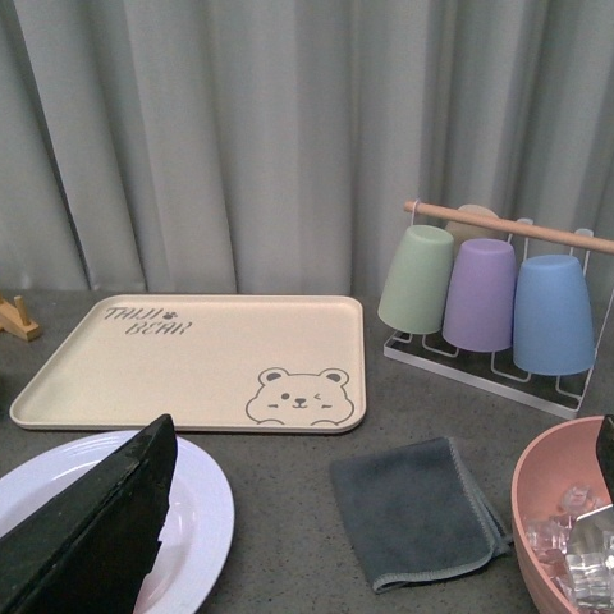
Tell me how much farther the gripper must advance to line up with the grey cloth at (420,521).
20.1 cm
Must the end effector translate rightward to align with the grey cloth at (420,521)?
yes
